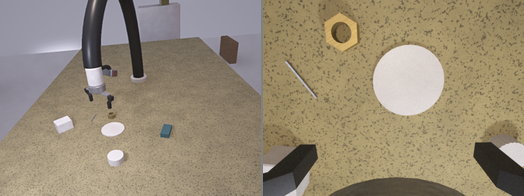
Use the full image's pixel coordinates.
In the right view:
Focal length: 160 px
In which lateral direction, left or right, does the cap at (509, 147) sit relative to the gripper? right
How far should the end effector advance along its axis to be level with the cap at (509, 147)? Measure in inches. 3.8
